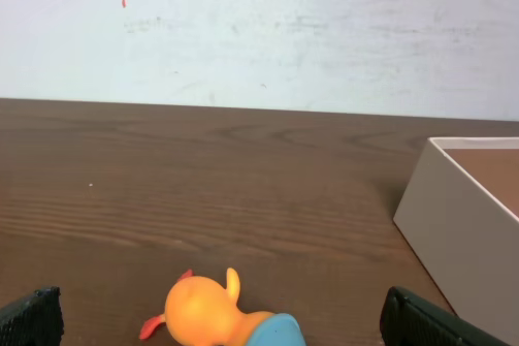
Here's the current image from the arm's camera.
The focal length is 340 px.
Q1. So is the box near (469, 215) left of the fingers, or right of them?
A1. Right.

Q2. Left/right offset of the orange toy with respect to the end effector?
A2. Left by 0.7 cm.

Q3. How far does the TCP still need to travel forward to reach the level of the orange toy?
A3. Approximately 8.8 cm.

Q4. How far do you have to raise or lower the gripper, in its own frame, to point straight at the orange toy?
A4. Down by 10.4 cm.

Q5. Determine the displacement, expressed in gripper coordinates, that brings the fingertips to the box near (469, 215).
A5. Right by 19.3 cm, down by 5.9 cm, forward by 14.8 cm.

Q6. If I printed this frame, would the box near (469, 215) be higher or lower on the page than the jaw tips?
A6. Higher.

